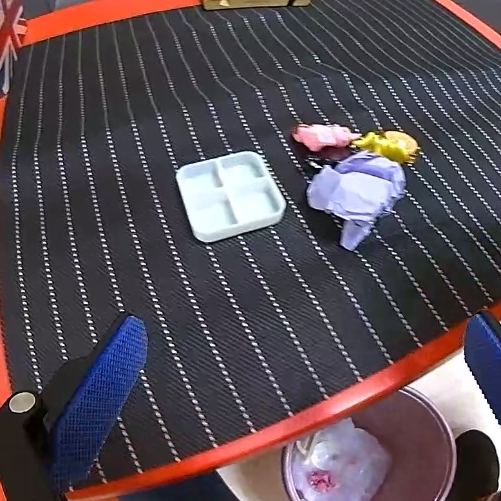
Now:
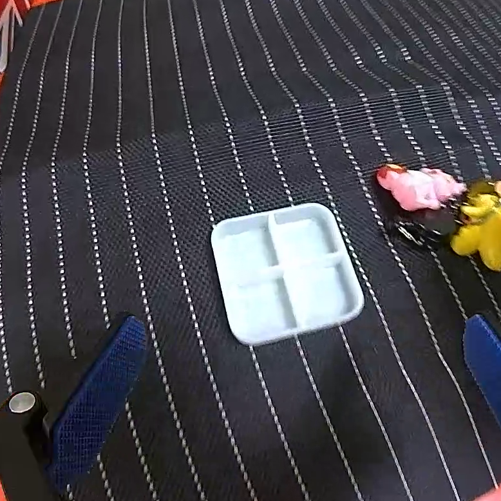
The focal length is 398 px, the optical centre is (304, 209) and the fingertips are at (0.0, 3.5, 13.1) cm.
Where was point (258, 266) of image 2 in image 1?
[209, 191]
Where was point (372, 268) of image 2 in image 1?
[291, 188]
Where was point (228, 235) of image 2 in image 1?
[188, 177]
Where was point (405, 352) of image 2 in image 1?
[322, 242]
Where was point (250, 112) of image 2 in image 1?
[200, 103]
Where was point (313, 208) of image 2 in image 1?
[246, 154]
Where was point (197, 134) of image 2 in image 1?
[164, 120]
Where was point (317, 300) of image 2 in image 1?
[251, 208]
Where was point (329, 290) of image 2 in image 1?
[260, 201]
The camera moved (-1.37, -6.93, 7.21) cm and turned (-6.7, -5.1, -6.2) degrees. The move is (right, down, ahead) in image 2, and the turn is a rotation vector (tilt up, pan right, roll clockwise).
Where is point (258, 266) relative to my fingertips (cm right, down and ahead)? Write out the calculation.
Match in image 1: (209, 191)
Lens distortion: small
Corrected for the turn = (209, 191) rotated by (6.7, 5.1, 6.2) degrees = (250, 136)
Disparity in y = 136 − 266 = -130 px
Pixels from centre = 136 − 209 = -73 px
Depth = (focal length × move down − pixels from centre × move ahead) ÷ disparity = (398 × (-6.93) − (-73) × 7.21) ÷ (-130) = (-2758.14 − (-526.33)) ÷ (-130) = -2231.81 ÷ (-130) = 17.2 cm
Right of the camera = (x − centre x) × depth ÷ focal length = (258 − 304) × 17.2 ÷ 398 = -2.0 cm
Down from the camera = (y − centre y) × depth ÷ focal length = (266 − 209) × 17.2 ÷ 398 = 2.5 cm
From the fingertips = (right, down, depth) − fingertips = (-2.0, 2.5, 17.2) − (0.0, 3.5, 13.1) = (-2.0, -1.0, 4.1) cm
If I closed now, would that point be between the fingertips? no
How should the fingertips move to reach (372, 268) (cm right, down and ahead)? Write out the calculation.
Match in image 1: (291, 188)
Lens distortion: small
Corrected for the turn = (291, 188) rotated by (6.7, 5.1, 6.2) degrees = (331, 141)
Disparity in y = 141 − 268 = -127 px
Pixels from centre = 141 − 209 = -68 px
Depth = (focal length × move down − pixels from centre × move ahead) ÷ disparity = (398 × (-6.93) − (-68) × 7.21) ÷ (-127) = (-2758.14 − (-490.28)) ÷ (-127) = -2267.86 ÷ (-127) = 17.9 cm
Right of the camera = (x − centre x) × depth ÷ focal length = (372 − 304) × 17.9 ÷ 398 = 3.1 cm
Down from the camera = (y − centre y) × depth ÷ focal length = (268 − 209) × 17.9 ÷ 398 = 2.7 cm
From the fingertips = (right, down, depth) − fingertips = (3.1, 2.7, 17.9) − (0.0, 3.5, 13.1) = (3.1, -0.8, 4.8) cm
If I closed now, would that point be between the fingertips? no
